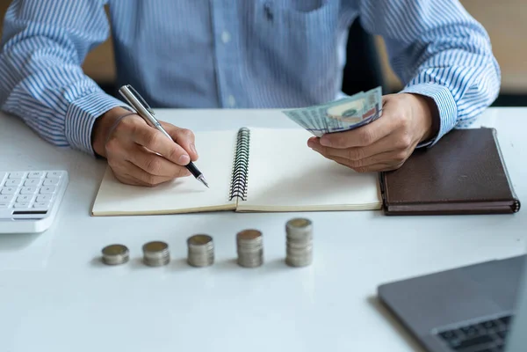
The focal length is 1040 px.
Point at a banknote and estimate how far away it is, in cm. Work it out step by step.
Location: (339, 113)
Edges: (296, 122), (381, 104)
Span in pixels = √((381 - 296)² + (122 - 104)²) = 87 px
True span ≈ 8.7 cm
Depth = focal length · true span / span in pixels = 1040 · 8.7 / 87 = 104.0 cm
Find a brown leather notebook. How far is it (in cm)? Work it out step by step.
Location: (452, 179)
Edges: (382, 191), (505, 168)
Span in pixels = √((505 - 382)² + (191 - 168)²) = 125 px
True span ≈ 13.3 cm
Depth = focal length · true span / span in pixels = 1040 · 13.3 / 125 = 110.7 cm
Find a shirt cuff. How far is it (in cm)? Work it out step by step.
Location: (441, 105)
Edges: (429, 83), (446, 133)
Span in pixels = √((446 - 429)² + (133 - 83)²) = 53 px
True span ≈ 6.2 cm
Depth = focal length · true span / span in pixels = 1040 · 6.2 / 53 = 121.7 cm
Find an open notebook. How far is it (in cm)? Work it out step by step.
Location: (248, 180)
Edges: (100, 188), (374, 172)
Span in pixels = √((374 - 100)² + (188 - 172)²) = 274 px
True span ≈ 29.8 cm
Depth = focal length · true span / span in pixels = 1040 · 29.8 / 274 = 113.1 cm
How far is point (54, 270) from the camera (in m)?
1.014
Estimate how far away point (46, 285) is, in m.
0.992
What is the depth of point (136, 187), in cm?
114.2
